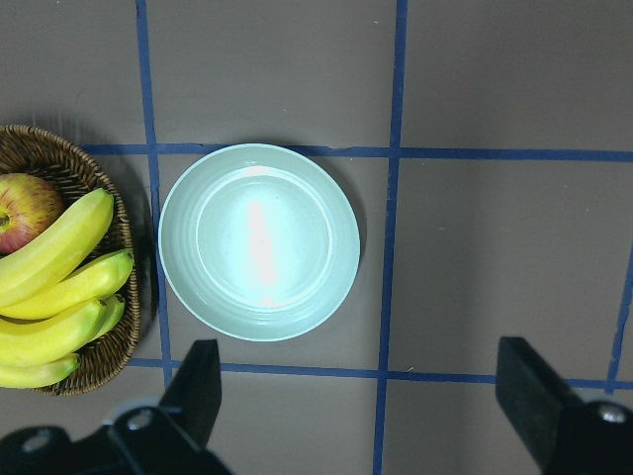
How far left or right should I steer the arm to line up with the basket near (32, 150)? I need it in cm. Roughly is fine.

Left: 30cm

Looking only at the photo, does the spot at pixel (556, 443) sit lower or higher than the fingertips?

Lower

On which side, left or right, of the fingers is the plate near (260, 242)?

Left

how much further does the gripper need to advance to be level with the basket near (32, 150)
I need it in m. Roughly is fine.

0.30m

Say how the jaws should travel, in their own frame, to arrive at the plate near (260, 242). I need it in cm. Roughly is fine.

Left: 8cm, down: 3cm and forward: 31cm

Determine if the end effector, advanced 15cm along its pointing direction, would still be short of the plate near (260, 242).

Yep

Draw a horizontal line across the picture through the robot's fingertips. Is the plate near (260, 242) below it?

Nope

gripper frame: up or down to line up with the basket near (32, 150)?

Up

